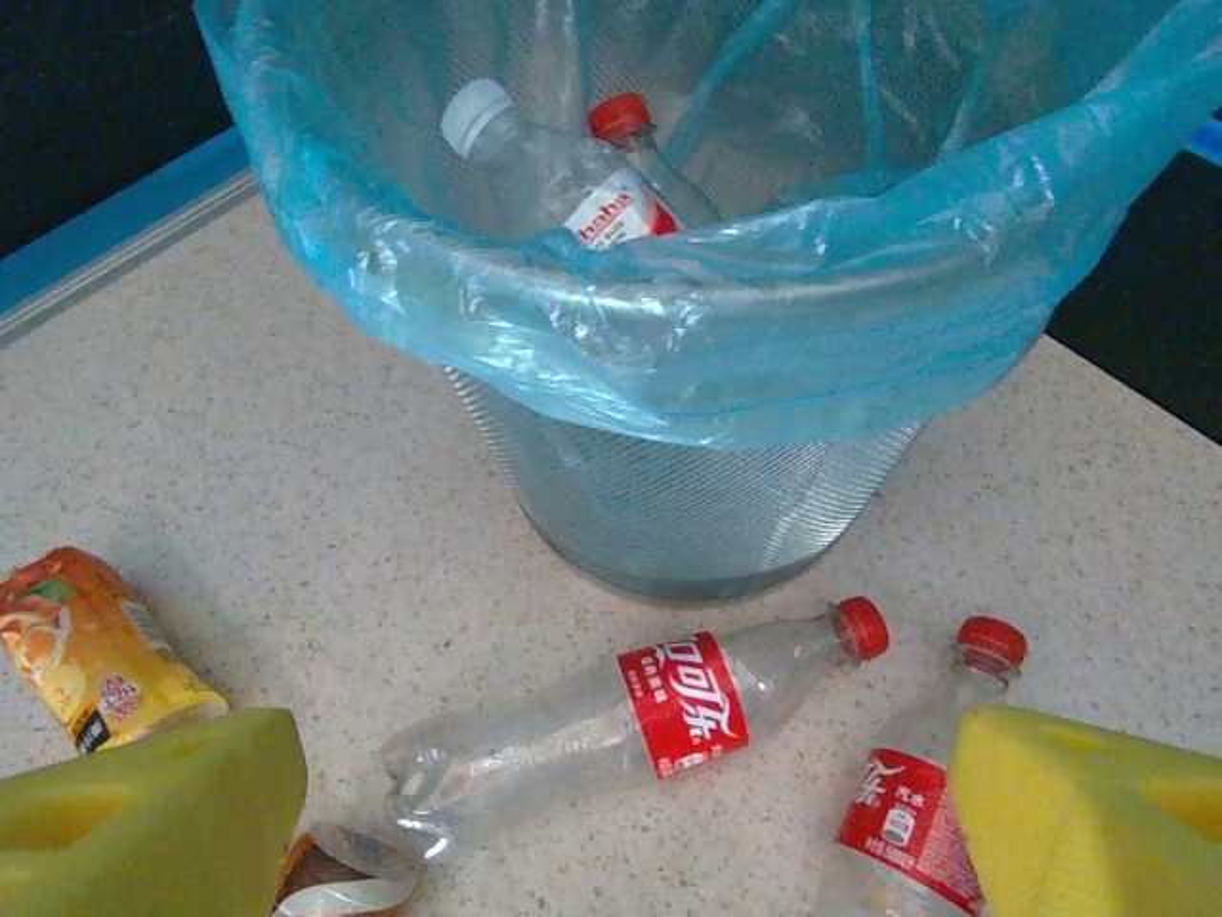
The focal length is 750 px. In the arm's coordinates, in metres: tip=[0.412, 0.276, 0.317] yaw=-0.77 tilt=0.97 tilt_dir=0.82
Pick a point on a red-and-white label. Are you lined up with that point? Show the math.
Red-and-white label: at (680, 686)
Where the gripper would land, going straight down: (646, 848)
Error right in the picture ≈ 0.017 m
Error up in the picture ≈ 0.061 m
Picture right, in the arm's axes = (cos(yaw), sin(yaw)) = (cos(-0.77), sin(-0.77)) = (0.718, -0.696)
Picture up, in the arm's axes = (-sin(yaw), cos(yaw)) = (0.696, 0.718)
Move = error right × picture right + error up × picture up = 0.017 × (0.718, -0.696) + 0.061 × (0.696, 0.718) = (0.055, 0.032) m
New position = tip + move = (0.412, 0.276) + (0.055, 0.032) = (0.467, 0.308) m
Length of the move = √(0.055² + 0.032²) = 0.064 m
Lined up (within 0.02 m)? 0.064 ≥ 0.02, so no
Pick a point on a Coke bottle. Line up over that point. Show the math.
Coke bottle: at (646, 715)
Where the gripper would land, going straight down: (646, 848)
Error right in the picture ≈ 0.002 m
Error up in the picture ≈ 0.049 m
Picture right, in the arm's axes = (cos(yaw), sin(yaw)) = (cos(-0.77), sin(-0.77)) = (0.718, -0.696)
Picture up, in the arm's axes = (-sin(yaw), cos(yaw)) = (0.696, 0.718)
Move = error right × picture right + error up × picture up = 0.002 × (0.718, -0.696) + 0.049 × (0.696, 0.718) = (0.036, 0.034) m
New position = tip + move = (0.412, 0.276) + (0.036, 0.034) = (0.448, 0.310) m
Length of the move = √(0.036² + 0.034²) = 0.050 m
Lined up before moving (within 0.02 m)? 0.050 ≥ 0.02, so no
